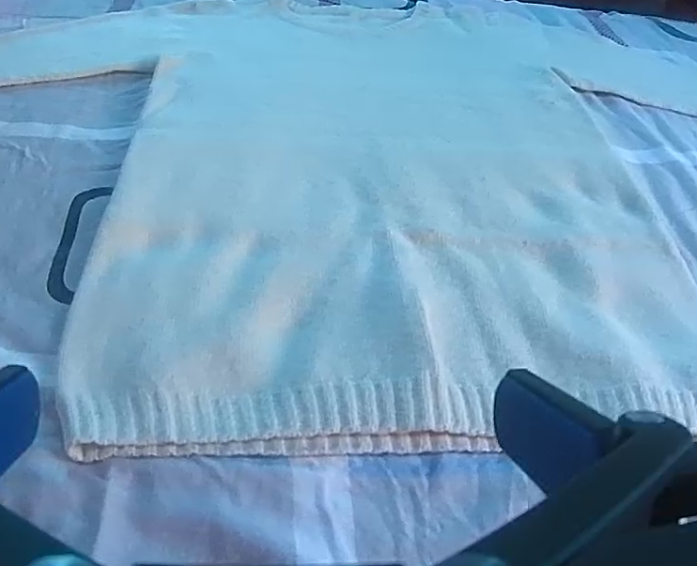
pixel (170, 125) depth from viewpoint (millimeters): 503
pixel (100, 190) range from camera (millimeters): 444
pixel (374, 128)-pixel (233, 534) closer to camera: pixel (233, 534)
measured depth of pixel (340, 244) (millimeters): 422
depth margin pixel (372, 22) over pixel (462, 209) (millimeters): 233
